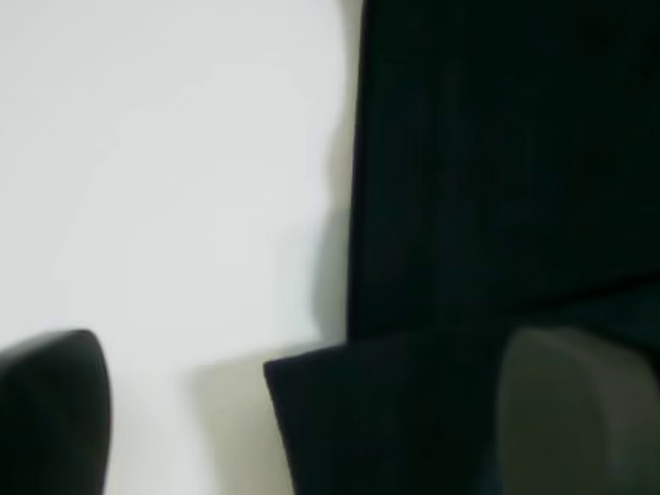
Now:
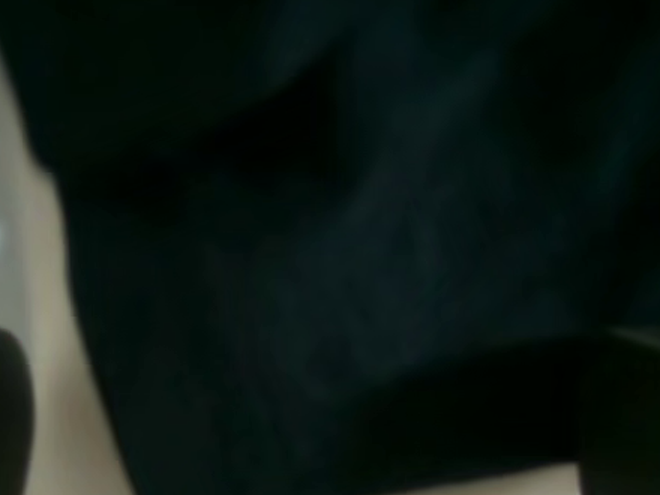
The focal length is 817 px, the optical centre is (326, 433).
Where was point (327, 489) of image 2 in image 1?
out of view
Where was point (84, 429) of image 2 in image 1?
out of view
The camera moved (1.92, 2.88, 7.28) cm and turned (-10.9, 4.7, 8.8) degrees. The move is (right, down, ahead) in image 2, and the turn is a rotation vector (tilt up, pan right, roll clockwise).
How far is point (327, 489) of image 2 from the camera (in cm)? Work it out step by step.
Same point in image 1: out of view, so can't triangulate
Estimated depth ≈ 12.1 cm
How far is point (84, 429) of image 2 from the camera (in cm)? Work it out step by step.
Same point in image 1: out of view, so can't triangulate
Estimated depth ≈ 12.5 cm
